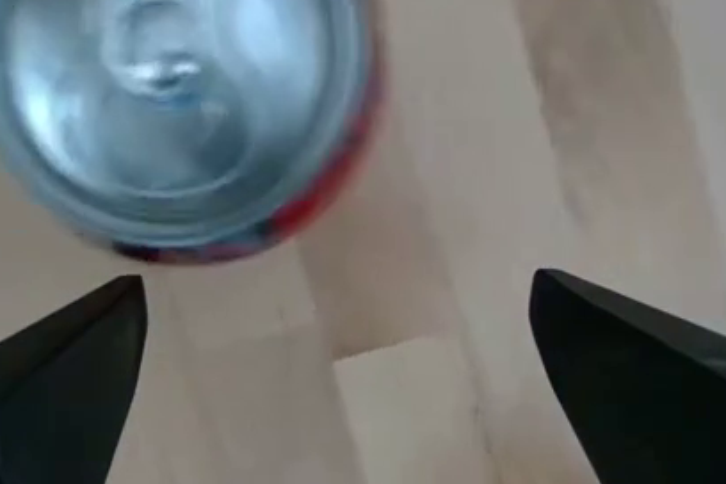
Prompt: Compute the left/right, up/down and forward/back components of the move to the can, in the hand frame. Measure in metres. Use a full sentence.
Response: To touch the can, the robot must shift its gripper 0.026 m to the left, 0.046 m up and 0.015 m back.

